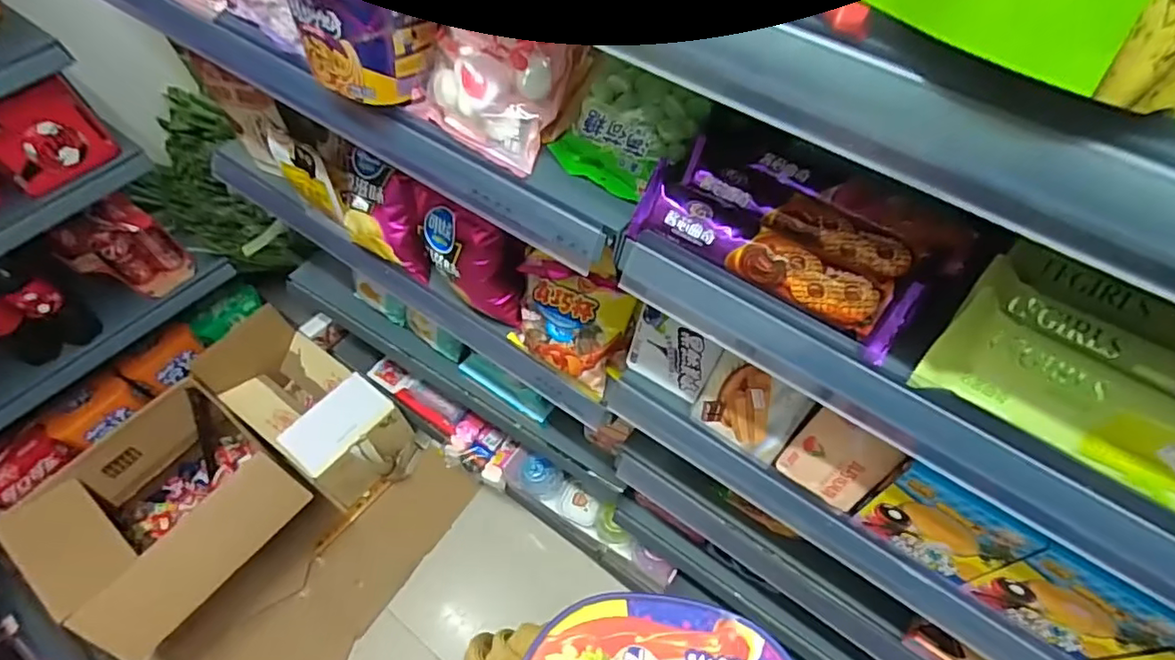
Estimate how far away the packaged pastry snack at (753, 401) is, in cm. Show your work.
Opposite edges: (709, 375), (797, 428)
Real size ≈ 10.7 cm
Size in pixels = √((797 - 709)² + (428 - 375)²) = 103 px
Focal length ≈ 570 px
Distance = focal length × real size / size in pixels = 570 × 10.7 / 103 = 59.2 cm
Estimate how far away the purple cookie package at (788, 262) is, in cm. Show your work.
Opposite edges: (648, 184), (904, 313)
Real size ≈ 21.4 cm
Size in pixels = √((904 - 648)² + (313 - 184)²) = 287 px
Distance = focal length × real size / size in pixels = 570 × 21.4 / 287 = 42.5 cm
